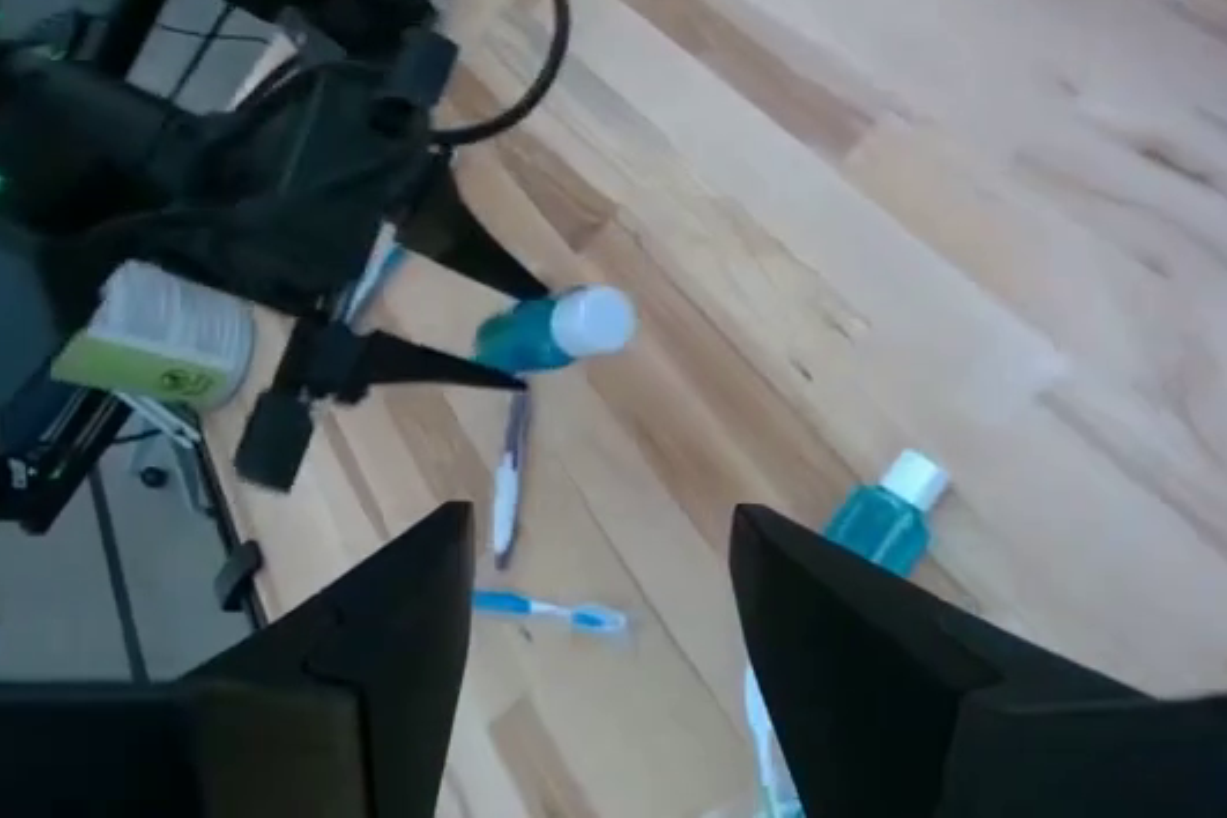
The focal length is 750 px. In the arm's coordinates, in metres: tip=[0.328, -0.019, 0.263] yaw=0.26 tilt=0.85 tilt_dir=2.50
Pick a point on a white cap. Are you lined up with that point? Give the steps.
White cap: pixel (913, 479)
Spot straight below the gripper: (926, 589)
Gap right in the picture ≈ 0.004 m
Gap up in the picture ≈ 0.045 m
Picture right, in the arm's axes = (cos(yaw), sin(yaw)) = (cos(0.26), sin(0.26)) = (0.966, 0.257)
Picture up, in the arm's axes = (-sin(yaw), cos(yaw)) = (-0.257, 0.966)
Move = gap right × picture right + gap up × picture up = 0.004 × (0.966, 0.257) + 0.045 × (-0.257, 0.966) = (-0.008, 0.044) m
Goal = tip + move = (0.328, -0.019) + (-0.008, 0.044) = (0.320, 0.025) m
Length of the move = √((-0.008)² + 0.044²) = 0.045 m
Lined up (within 0.02 m)? 0.045 ≥ 0.02, so no
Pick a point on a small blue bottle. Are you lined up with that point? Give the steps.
Small blue bottle: pixel (879, 525)
Spot straight below the gripper: (926, 589)
Gap right in the picture ≈ -0.013 m
Gap up in the picture ≈ 0.026 m
Picture right, in the arm's axes = (cos(yaw), sin(yaw)) = (cos(0.26), sin(0.26)) = (0.966, 0.257)
Picture up, in the arm's axes = (-sin(yaw), cos(yaw)) = (-0.257, 0.966)
Move = gap right × picture right + gap up × picture up = -0.013 × (0.966, 0.257) + 0.026 × (-0.257, 0.966) = (-0.019, 0.022) m
Goal = tip + move = (0.328, -0.019) + (-0.019, 0.022) = (0.309, 0.003) m
Length of the move = √((-0.019)² + 0.022²) = 0.029 m
Lined up (within 0.02 m)? 0.029 ≥ 0.02, so no
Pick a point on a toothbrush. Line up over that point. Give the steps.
Toothbrush: pixel (590, 618)
Spot straight below the gripper: (926, 589)
Gap right in the picture ≈ -0.160 m
Gap up in the picture ≈ -0.013 m
Picture right, in the arm's axes = (cos(yaw), sin(yaw)) = (cos(0.26), sin(0.26)) = (0.966, 0.257)
Picture up, in the arm's axes = (-sin(yaw), cos(yaw)) = (-0.257, 0.966)
Move = gap right × picture right + gap up × picture up = -0.160 × (0.966, 0.257) + (-0.013) × (-0.257, 0.966) = (-0.151, -0.054) m
Goal = tip + move = (0.328, -0.019) + (-0.151, -0.054) = (0.177, -0.073) m
Length of the move = √((-0.151)² + (-0.054)²) = 0.160 m
Lined up before the move (within 0.02 m)? 0.160 ≥ 0.02, so no
